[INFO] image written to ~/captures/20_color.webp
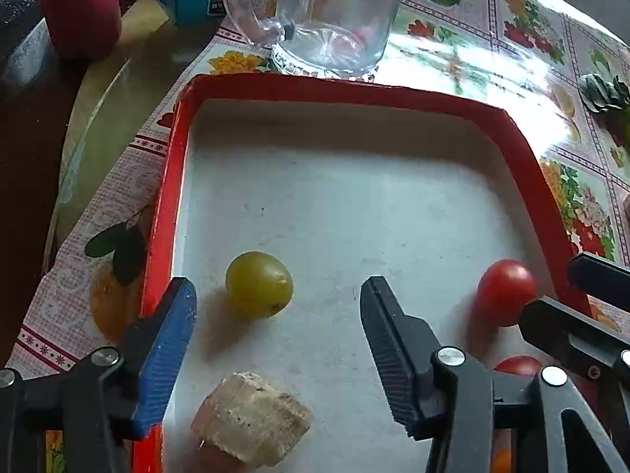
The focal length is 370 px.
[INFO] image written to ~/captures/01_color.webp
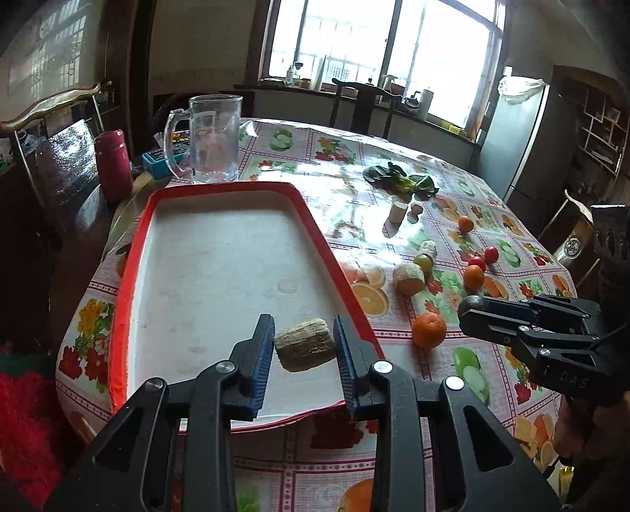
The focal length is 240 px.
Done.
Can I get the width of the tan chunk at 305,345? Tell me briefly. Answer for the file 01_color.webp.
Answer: 1.1 inches or so.
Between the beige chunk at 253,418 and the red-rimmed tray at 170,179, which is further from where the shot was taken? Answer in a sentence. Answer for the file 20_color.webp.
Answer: The red-rimmed tray is the more distant one.
